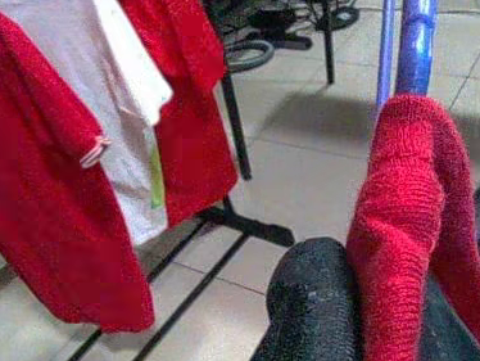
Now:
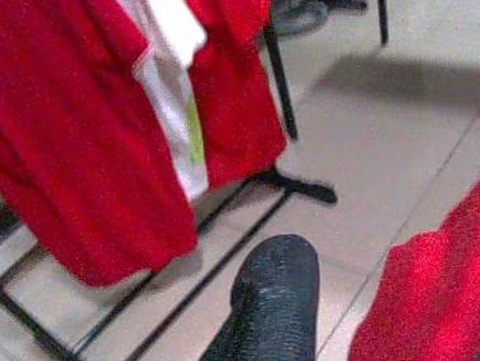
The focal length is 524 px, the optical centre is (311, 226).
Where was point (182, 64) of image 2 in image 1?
[147, 119]
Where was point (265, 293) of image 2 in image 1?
on the gripper
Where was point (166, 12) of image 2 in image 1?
[134, 69]
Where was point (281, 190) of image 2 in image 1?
[238, 232]
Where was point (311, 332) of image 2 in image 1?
on the gripper
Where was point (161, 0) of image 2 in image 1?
[129, 58]
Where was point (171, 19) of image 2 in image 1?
[139, 77]
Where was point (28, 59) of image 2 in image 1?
out of view
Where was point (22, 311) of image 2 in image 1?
out of view
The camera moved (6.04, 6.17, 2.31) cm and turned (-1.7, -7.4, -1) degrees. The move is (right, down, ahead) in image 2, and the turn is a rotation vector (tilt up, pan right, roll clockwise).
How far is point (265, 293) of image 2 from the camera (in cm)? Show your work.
Same point in image 1: it moves with the camera, so can't triangulate
Estimated depth ≈ 7.4 cm
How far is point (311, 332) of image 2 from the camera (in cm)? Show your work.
Same point in image 1: it moves with the camera, so can't triangulate
Estimated depth ≈ 6.8 cm
